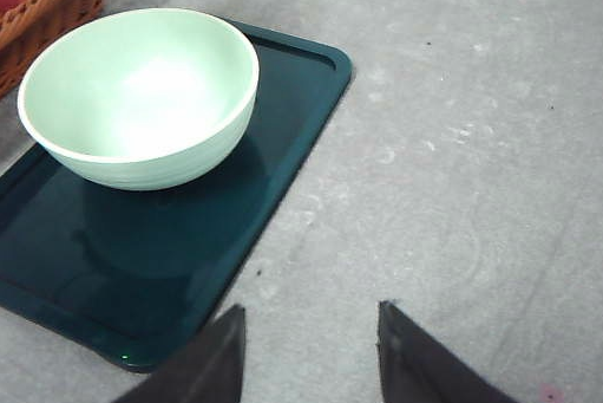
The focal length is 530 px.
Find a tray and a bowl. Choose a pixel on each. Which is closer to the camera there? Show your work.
Tray: at (123, 271), depth ≈ 29.4 cm
Bowl: at (138, 99), depth ≈ 34.7 cm
Depths: 29.4 < 34.7
Closer to the camera: tray
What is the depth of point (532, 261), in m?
0.301
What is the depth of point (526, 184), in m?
0.335
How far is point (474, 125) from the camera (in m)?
0.367
